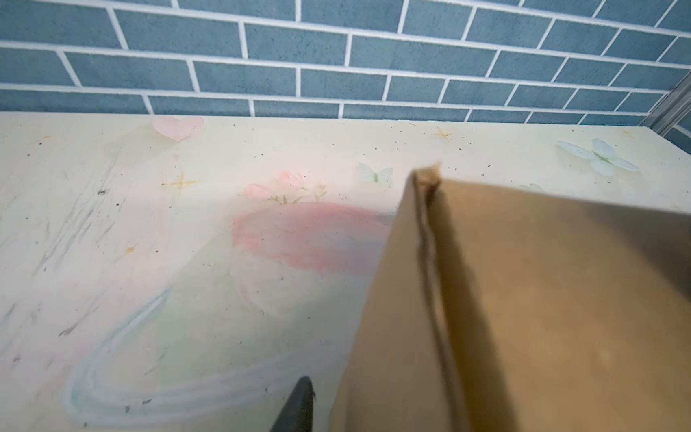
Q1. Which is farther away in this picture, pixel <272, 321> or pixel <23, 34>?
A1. Pixel <23, 34>

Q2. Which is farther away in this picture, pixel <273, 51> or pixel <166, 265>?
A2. Pixel <273, 51>

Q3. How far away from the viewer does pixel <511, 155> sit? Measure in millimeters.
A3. About 382 mm

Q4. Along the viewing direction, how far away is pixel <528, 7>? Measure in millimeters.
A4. About 363 mm

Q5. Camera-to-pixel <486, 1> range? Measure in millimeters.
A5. About 350 mm

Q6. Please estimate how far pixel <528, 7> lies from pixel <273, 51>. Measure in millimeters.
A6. About 334 mm

